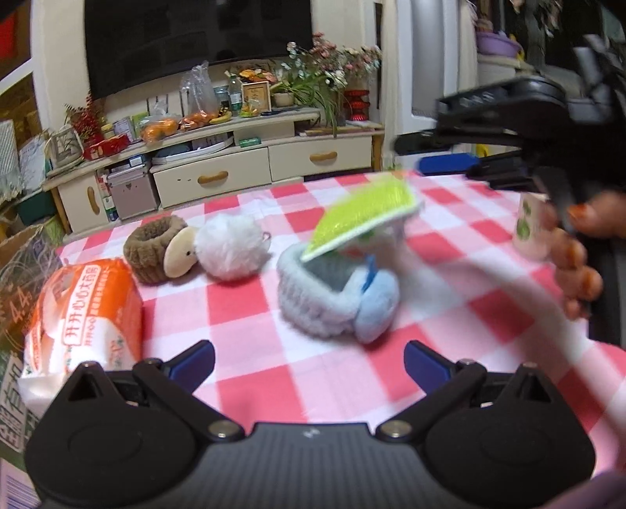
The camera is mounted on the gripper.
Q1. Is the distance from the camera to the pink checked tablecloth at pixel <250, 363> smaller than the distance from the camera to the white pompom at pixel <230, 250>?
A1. Yes

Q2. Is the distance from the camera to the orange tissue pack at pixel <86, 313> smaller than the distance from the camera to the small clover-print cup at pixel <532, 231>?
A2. Yes

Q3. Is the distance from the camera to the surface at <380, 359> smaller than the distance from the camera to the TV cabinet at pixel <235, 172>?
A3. Yes

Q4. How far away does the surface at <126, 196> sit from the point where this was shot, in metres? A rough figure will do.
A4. 1.08 m

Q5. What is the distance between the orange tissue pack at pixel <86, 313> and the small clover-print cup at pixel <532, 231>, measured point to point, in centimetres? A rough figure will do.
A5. 41 cm

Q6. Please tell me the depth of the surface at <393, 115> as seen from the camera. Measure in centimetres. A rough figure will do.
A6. 123 cm

